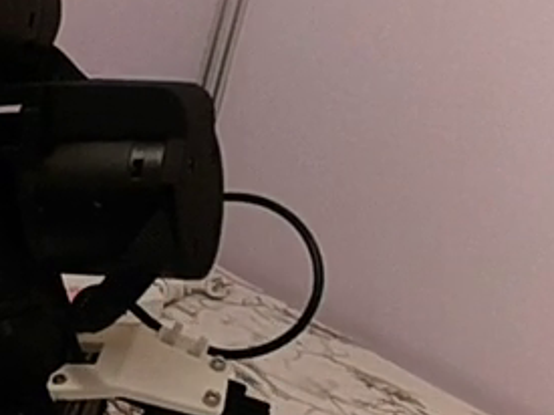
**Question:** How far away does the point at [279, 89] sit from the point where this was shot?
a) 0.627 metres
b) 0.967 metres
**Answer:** b) 0.967 metres

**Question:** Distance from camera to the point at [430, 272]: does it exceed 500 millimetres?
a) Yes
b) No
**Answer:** a) Yes

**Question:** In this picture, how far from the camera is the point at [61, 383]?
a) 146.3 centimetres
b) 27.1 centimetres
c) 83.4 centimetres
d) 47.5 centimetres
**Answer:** b) 27.1 centimetres

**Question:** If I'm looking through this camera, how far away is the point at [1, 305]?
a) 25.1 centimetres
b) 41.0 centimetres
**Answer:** a) 25.1 centimetres

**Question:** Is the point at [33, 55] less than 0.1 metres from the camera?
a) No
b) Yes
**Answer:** a) No

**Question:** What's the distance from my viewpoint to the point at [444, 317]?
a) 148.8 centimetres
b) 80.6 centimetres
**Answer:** b) 80.6 centimetres

